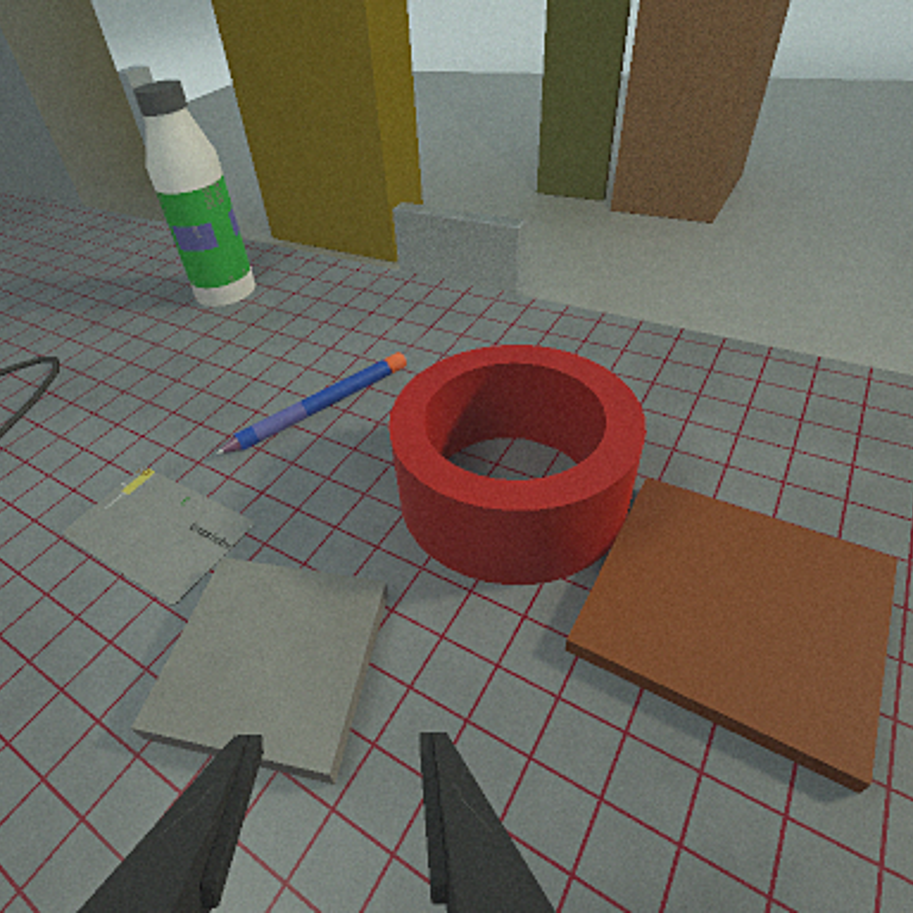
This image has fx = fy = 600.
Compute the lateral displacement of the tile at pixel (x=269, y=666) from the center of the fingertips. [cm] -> Left 3.6 centimetres
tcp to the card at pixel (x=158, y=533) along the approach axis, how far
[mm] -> 179 millimetres
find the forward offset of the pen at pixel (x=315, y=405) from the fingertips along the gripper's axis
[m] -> 0.240 metres
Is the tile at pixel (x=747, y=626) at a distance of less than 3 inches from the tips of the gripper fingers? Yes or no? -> No
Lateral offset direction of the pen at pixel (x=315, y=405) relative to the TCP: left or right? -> Left
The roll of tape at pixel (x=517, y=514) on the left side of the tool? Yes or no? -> No
